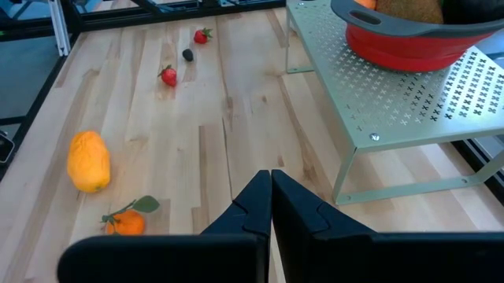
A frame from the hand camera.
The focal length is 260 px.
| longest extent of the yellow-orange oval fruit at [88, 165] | 3.8 in. |
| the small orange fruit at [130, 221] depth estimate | 12.8 in. |
